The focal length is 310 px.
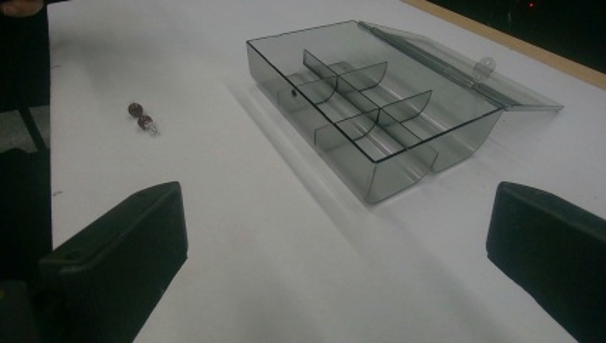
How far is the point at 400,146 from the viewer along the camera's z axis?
0.824ft

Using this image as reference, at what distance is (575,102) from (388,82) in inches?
7.74

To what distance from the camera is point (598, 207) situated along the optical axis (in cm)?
21.9

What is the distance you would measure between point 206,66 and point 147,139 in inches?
5.03

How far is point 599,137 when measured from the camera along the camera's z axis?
0.276 meters

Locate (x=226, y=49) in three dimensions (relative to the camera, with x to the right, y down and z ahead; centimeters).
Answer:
(-9.1, -14.6, 37.1)

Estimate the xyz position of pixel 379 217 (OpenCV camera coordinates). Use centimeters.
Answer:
(5.1, 3.1, 20.5)

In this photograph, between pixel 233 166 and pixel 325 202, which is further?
pixel 233 166

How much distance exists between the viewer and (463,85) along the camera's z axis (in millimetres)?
243

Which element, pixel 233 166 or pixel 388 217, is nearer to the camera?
pixel 388 217

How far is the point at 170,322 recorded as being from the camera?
154 millimetres

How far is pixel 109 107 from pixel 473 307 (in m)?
0.316

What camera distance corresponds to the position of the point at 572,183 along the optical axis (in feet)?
0.772

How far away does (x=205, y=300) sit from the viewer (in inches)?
6.37

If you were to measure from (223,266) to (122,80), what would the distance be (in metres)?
0.241

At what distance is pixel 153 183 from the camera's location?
0.217 metres

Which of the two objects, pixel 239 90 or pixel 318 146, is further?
pixel 239 90
